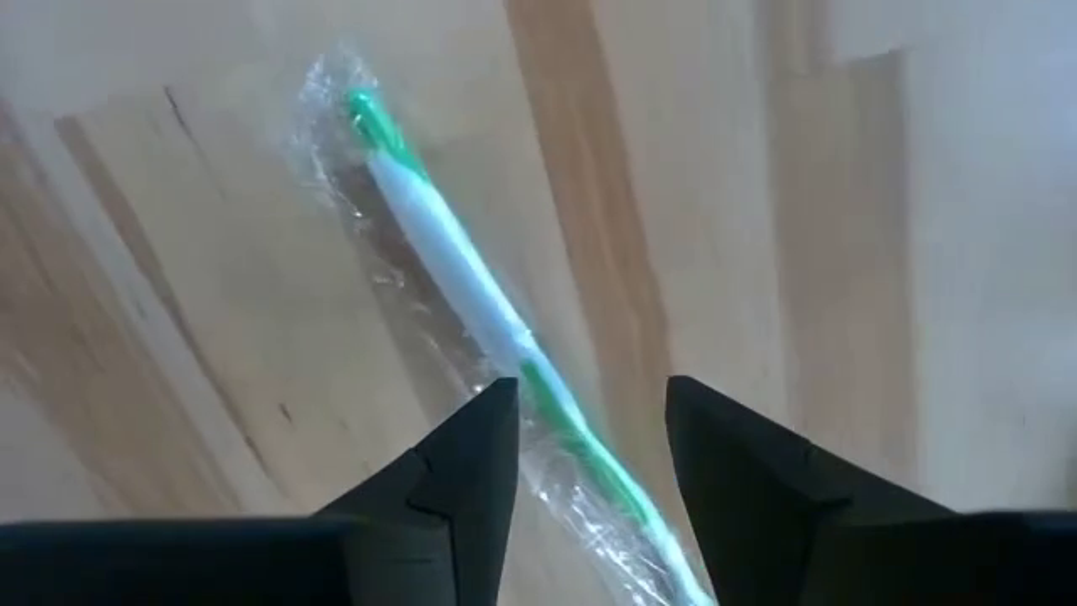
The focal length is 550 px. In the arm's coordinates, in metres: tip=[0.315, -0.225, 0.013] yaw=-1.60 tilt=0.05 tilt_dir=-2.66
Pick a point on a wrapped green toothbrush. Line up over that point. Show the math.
Wrapped green toothbrush: at (488, 329)
Where the gripper would land: (593, 347)
Error right in the picture ≈ -0.024 m
Error up in the picture ≈ 0.005 m
Picture right, in the arm's axes = (cos(yaw), sin(yaw)) = (cos(-1.60), sin(-1.60)) = (-0.029, -1.000)
Picture up, in the arm's axes = (-sin(yaw), cos(yaw)) = (1.000, -0.029)
Move = error right × picture right + error up × picture up = -0.024 × (-0.029, -1.000) + 0.005 × (1.000, -0.029) = (0.006, 0.024) m
Target = tip + move = (0.315, -0.225) + (0.006, 0.024) = (0.321, -0.201) m
Distance to move = √(0.006² + 0.024²) = 0.025 m
Lined up before moving (within 0.02 m)? 0.025 ≥ 0.02, so no
